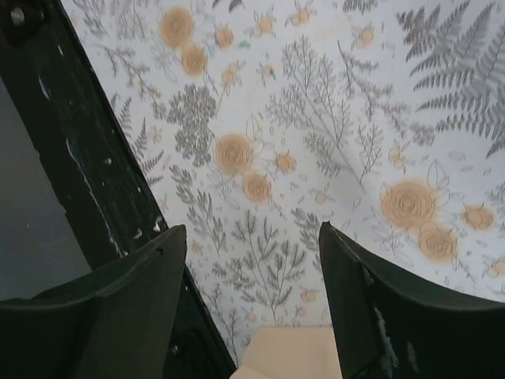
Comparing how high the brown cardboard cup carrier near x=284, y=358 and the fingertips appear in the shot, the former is lower.
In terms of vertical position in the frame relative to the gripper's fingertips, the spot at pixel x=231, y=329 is further down.
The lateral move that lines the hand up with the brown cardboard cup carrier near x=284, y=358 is 2.7cm to the right.
